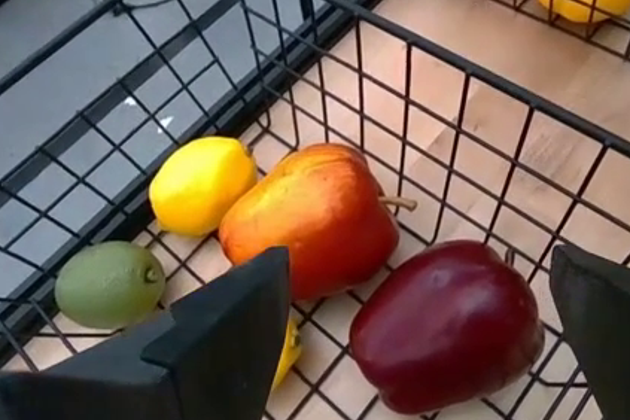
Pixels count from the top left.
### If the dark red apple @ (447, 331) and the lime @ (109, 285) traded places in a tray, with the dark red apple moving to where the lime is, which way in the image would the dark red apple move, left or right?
Left

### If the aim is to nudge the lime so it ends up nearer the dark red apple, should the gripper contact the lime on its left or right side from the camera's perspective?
Left

